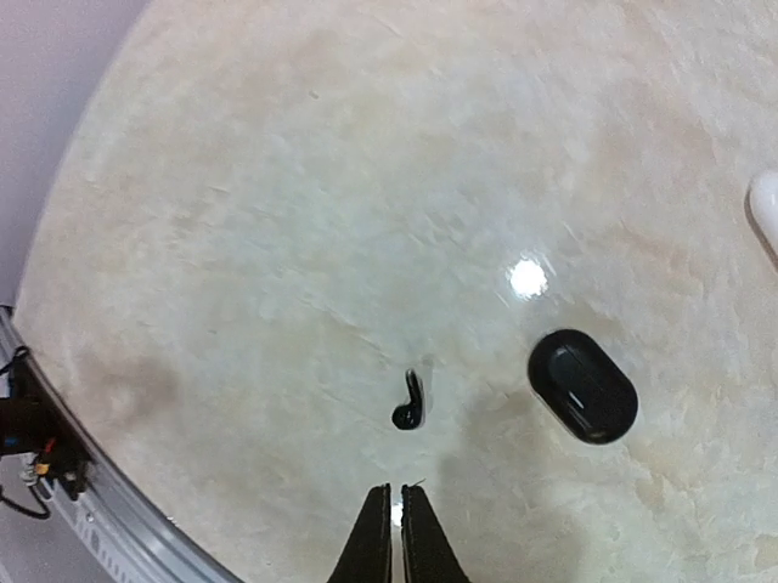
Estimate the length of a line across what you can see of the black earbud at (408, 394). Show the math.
Real span ≈ 3.5 cm
Edges: (408, 369), (408, 429)
Span in the image = 429 - 369 = 60 px
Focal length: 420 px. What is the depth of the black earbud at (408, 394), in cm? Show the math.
Distance from the camera = focal length * real span / span in the image = 420 * 3.5 / 60 = 24.5 cm
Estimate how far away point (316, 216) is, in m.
0.263
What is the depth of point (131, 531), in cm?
28.1
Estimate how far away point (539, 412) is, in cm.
20.7
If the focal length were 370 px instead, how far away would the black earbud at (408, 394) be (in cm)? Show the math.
Distance from the camera = focal length * real span / span in the image = 370 * 3.5 / 60 = 21.6 cm
